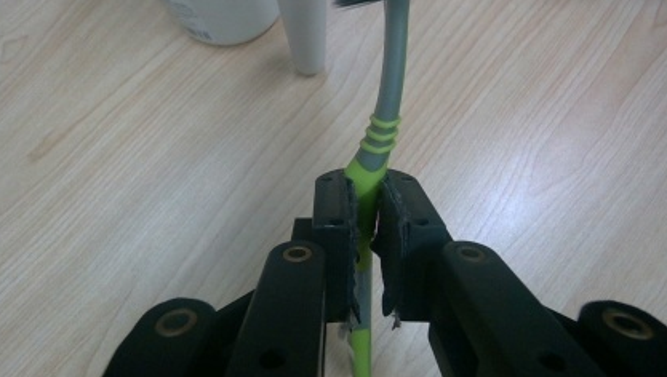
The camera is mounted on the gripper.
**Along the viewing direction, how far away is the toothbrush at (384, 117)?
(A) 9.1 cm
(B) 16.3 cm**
(A) 9.1 cm

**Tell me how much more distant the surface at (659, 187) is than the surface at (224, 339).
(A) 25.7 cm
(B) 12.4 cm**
(B) 12.4 cm

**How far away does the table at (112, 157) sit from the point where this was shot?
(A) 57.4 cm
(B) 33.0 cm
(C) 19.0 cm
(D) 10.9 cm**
(C) 19.0 cm

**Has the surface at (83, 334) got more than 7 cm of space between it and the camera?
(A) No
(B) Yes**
(B) Yes

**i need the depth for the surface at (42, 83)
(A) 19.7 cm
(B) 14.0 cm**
(A) 19.7 cm

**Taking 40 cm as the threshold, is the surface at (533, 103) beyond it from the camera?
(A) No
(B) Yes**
(A) No

